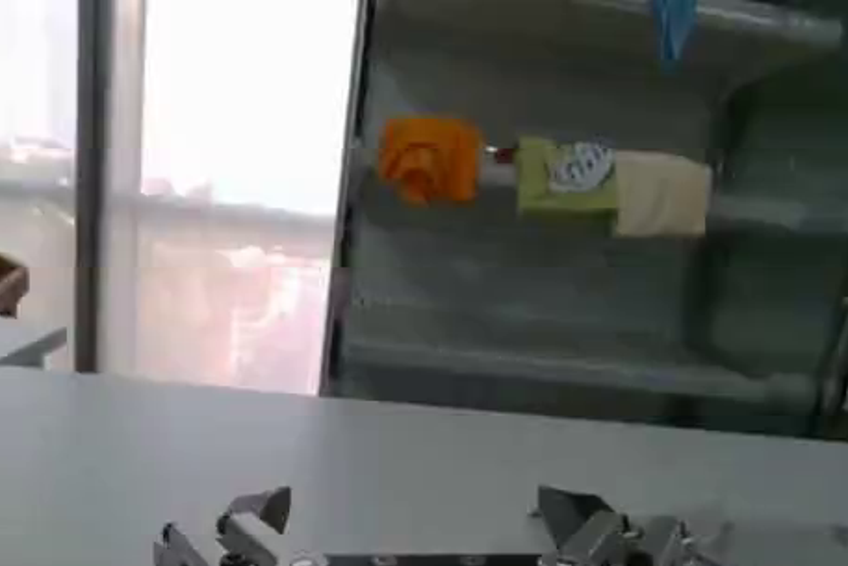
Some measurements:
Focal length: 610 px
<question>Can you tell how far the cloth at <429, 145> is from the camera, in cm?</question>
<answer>110.5 cm</answer>
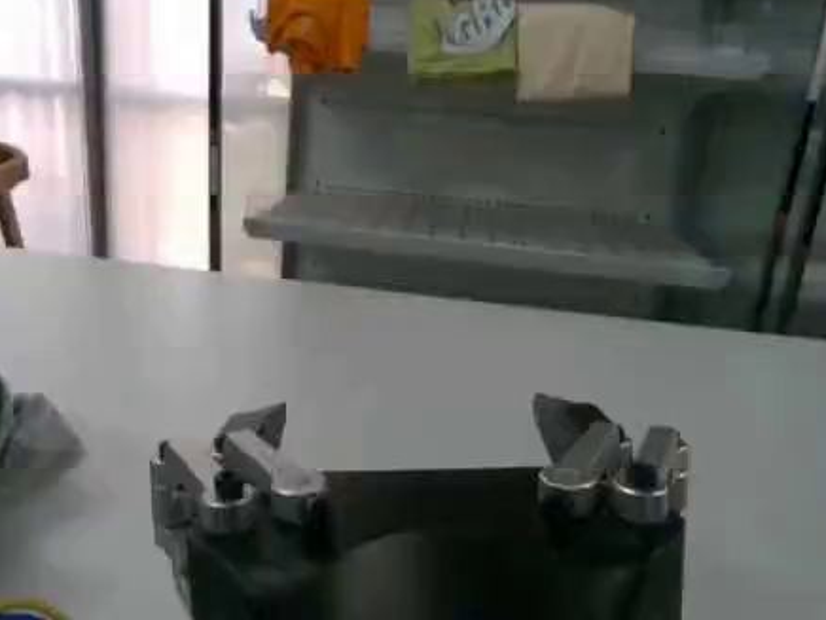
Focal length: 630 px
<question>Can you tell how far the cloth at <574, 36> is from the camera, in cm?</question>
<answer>105.5 cm</answer>
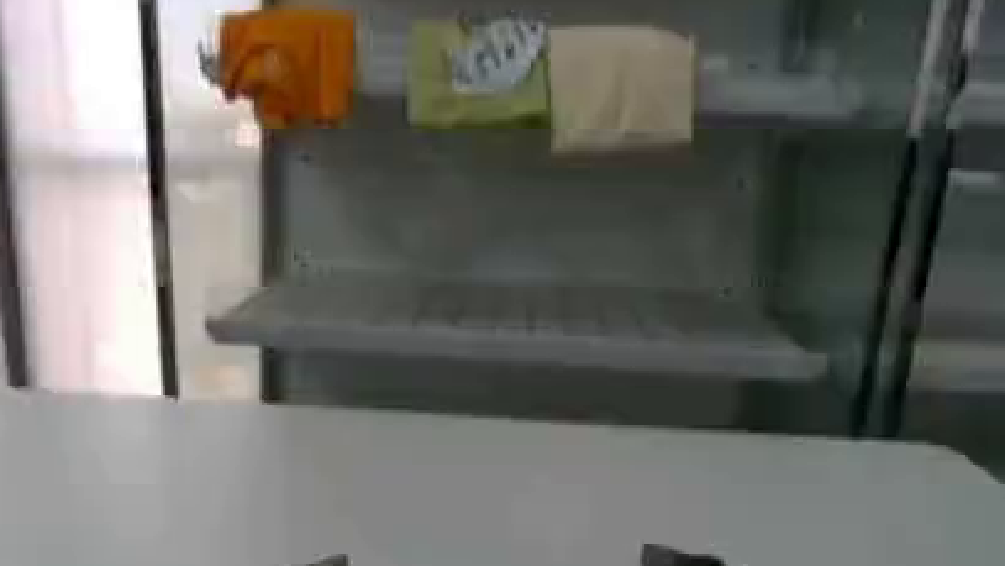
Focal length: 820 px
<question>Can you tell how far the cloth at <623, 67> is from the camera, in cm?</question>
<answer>108.0 cm</answer>
